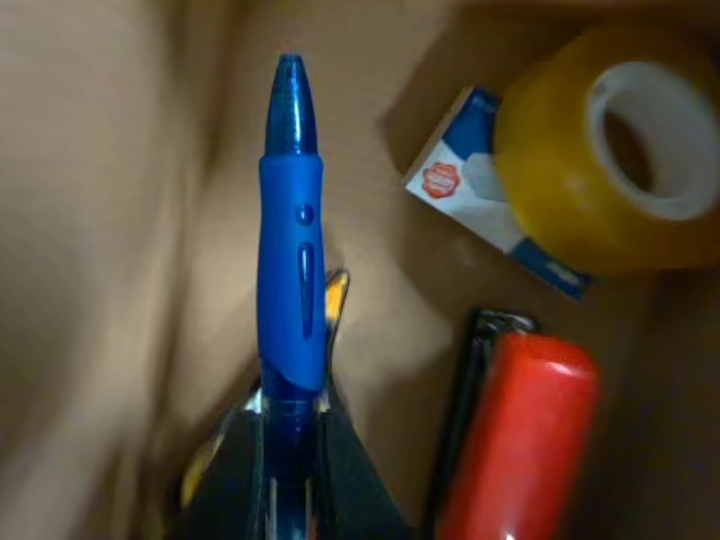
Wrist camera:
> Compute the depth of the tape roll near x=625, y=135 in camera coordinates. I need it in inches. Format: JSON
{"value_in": 4.8}
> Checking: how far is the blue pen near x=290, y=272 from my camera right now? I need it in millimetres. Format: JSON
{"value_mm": 84}
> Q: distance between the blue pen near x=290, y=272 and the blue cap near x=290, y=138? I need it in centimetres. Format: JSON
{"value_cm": 2.2}
